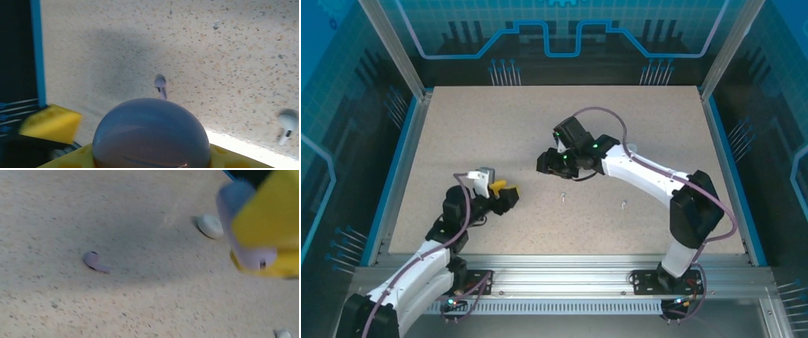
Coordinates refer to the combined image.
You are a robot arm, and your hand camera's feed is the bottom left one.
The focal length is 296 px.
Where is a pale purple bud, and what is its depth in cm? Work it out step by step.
Pixel: (96, 260)
Edge pixels: (86, 253), (102, 272)
Size in pixels = sqrt((102 - 86)^2 + (272 - 253)^2) = 25 px
True size ≈ 2.7 cm
Distance from the camera = focal length * true size / size in pixels = 296 * 2.7 / 25 = 32.0 cm
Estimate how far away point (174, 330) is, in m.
0.317
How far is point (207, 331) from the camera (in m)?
0.341
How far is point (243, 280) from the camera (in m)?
0.458
